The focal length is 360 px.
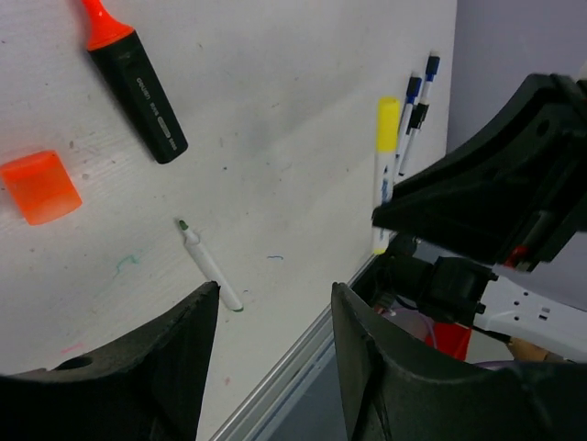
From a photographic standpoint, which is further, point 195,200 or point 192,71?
point 195,200

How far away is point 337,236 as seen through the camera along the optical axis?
437 millimetres

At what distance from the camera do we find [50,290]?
0.204 meters

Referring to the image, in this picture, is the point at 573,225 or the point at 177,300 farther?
the point at 177,300

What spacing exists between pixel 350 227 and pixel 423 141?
213mm

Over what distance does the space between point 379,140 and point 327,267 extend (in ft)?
0.832

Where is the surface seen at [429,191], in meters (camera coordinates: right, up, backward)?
(0.078, 0.019, -0.215)

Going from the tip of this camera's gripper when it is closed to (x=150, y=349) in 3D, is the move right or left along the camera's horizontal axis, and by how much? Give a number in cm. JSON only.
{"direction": "left", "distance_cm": 2.4}

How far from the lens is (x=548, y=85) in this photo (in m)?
0.185

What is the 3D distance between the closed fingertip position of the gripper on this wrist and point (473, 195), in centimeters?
12.3

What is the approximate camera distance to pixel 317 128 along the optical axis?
350mm

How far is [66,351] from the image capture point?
221 millimetres

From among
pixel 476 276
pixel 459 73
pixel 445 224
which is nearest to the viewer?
pixel 445 224

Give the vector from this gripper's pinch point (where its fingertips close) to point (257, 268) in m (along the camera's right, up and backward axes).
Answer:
(-0.032, -0.018, -0.191)

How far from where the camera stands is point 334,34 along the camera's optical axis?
32.9cm

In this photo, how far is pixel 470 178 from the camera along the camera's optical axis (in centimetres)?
19.9

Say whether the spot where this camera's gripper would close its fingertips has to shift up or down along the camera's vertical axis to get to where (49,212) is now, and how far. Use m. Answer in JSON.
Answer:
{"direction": "up", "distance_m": 0.030}

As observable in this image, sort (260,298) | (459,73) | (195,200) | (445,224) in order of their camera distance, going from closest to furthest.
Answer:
(445,224)
(195,200)
(260,298)
(459,73)

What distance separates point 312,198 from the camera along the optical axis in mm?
376

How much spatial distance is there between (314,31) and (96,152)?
0.682ft

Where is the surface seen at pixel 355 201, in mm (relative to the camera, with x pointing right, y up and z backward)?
(70, 27, -447)

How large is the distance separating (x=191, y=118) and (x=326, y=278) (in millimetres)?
269

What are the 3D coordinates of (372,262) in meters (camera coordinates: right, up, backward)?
(0.109, -0.057, -0.529)

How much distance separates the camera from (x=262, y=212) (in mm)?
324

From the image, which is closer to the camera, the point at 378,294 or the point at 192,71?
the point at 192,71

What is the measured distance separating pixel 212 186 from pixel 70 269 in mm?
109

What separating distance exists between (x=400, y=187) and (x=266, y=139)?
0.124 m
